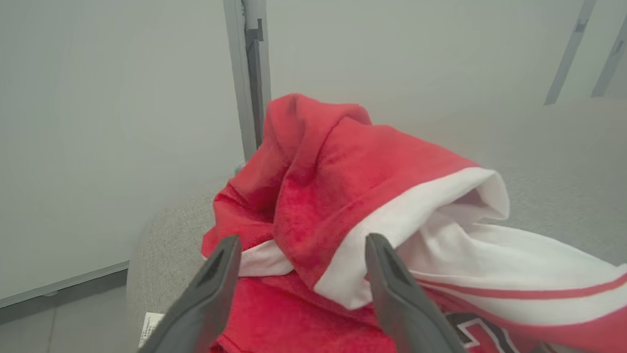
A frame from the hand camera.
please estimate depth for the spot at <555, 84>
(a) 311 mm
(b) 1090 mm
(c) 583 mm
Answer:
(b) 1090 mm
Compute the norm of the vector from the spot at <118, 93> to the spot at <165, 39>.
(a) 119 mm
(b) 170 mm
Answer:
(a) 119 mm
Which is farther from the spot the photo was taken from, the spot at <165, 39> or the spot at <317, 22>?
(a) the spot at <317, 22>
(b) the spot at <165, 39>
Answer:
(a) the spot at <317, 22>
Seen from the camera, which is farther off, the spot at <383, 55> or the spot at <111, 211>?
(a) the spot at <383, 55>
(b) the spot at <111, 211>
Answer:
(a) the spot at <383, 55>
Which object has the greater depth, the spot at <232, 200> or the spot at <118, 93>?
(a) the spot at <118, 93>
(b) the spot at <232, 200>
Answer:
(a) the spot at <118, 93>
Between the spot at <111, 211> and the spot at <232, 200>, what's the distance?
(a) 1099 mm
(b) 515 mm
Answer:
(b) 515 mm
